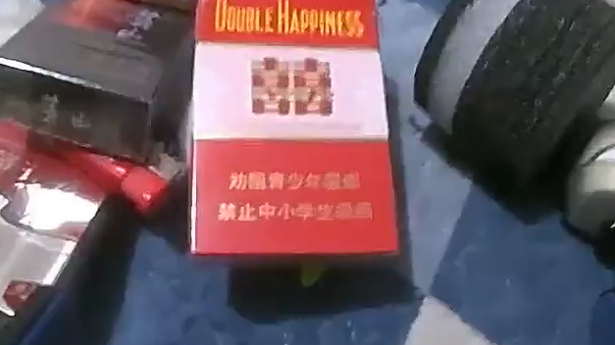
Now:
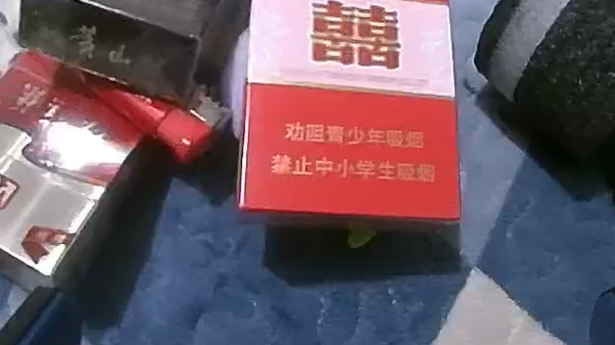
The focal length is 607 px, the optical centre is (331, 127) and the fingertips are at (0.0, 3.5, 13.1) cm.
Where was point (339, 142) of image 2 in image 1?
[280, 188]
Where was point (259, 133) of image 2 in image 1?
[205, 185]
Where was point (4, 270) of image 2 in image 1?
out of view
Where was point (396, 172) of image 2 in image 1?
[335, 211]
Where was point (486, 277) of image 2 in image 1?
[440, 304]
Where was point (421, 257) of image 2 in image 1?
[374, 289]
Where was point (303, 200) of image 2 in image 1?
[249, 243]
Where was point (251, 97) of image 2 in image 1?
[197, 152]
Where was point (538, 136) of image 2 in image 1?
[481, 166]
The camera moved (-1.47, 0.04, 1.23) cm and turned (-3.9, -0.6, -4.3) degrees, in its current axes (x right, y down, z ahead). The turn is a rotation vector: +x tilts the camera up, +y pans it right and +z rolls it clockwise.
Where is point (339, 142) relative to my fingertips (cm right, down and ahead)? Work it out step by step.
Same point in image 1: (280, 188)
Lens distortion: small
Without the rotation = (280, 188) rotated by (3.9, 0.6, 4.3) degrees = (284, 143)
Shift in x = 284 - 339 = -55 px
Pixels from centre = 284 - 331 = -47 px
Depth = (focal length × move right - pixels from centre × move ahead) / shift = (607 × (-1.47) - (-47) × 1.23) / (-55) = (-892.29 - (-57.81)) / (-55) = -834.48 / (-55) = 15.2 cm
Right of the camera = (x - centre x) × depth / focal length = (339 - 331) × 15.2 / 607 = 0.2 cm
Down from the camera = (y - centre y) × depth / focal length = (142 - 127) × 15.2 / 607 = 0.4 cm
From the fingertips = (right, down, depth) - fingertips = (0.2, 0.4, 15.2) - (0.0, 3.5, 13.1) = (0.2, -3.1, 2.1) cm
If I closed now, would that point be between the fingertips? no
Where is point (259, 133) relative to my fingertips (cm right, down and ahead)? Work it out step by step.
Same point in image 1: (205, 185)
Lens distortion: small
Without the rotation = (205, 185) rotated by (3.9, 0.6, 4.3) degrees = (210, 134)
Shift in x = 210 - 259 = -49 px
Pixels from centre = 210 - 331 = -121 px
Depth = (focal length × move right - pixels from centre × move ahead) / shift = (607 × (-1.47) - (-121) × 1.23) / (-49) = (-892.29 - (-148.83)) / (-49) = -743.46 / (-49) = 15.2 cm
Right of the camera = (x - centre x) × depth / focal length = (259 - 331) × 15.2 / 607 = -1.8 cm
Down from the camera = (y - centre y) × depth / focal length = (133 - 127) × 15.2 / 607 = 0.2 cm
From the fingertips = (right, down, depth) - fingertips = (-1.8, 0.2, 15.2) - (0.0, 3.5, 13.1) = (-1.8, -3.3, 2.1) cm
If I closed now, would that point be between the fingertips? no
